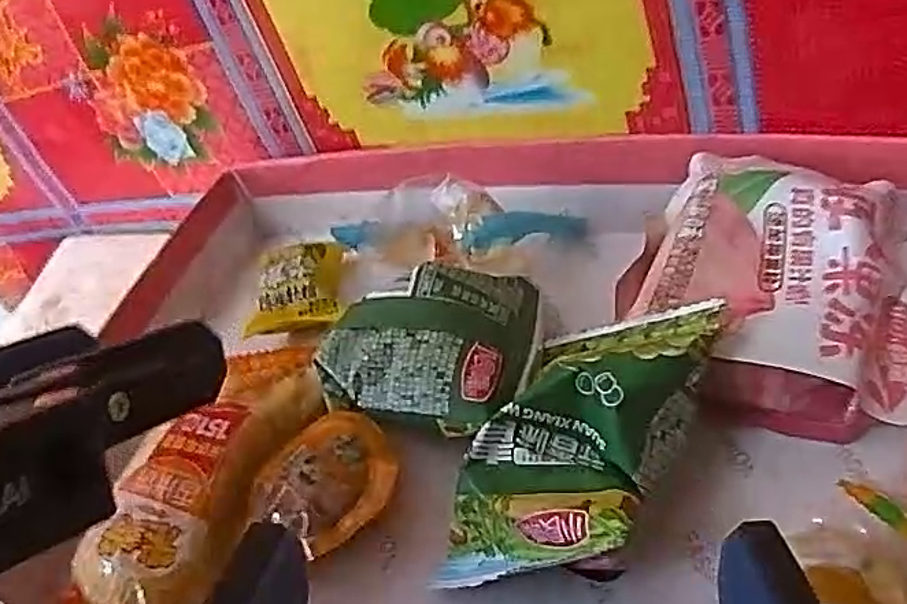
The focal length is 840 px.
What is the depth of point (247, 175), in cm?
28.8
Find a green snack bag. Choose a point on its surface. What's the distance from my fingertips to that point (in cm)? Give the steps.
Where the fingertips would meet: at (525, 550), depth ≈ 12.9 cm
Green snack bag: at (556, 478), depth ≈ 16.6 cm
Ahead = object depth - fingertip depth = 16.6 - 12.9 = 3.7 cm
Right of the fingertips ≈ 0.7 cm
Down from the fingertips ≈ -0.5 cm
Straight-line distance = √(ahead² + right² + down²) = √(3.7² + 0.7² + (-0.5)²) = 3.8 cm
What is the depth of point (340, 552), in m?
0.201
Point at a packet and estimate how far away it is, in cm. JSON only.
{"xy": [336, 473], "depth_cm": 19.8}
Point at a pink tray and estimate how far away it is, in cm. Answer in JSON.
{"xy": [214, 249], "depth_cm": 28.3}
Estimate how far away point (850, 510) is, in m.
0.172
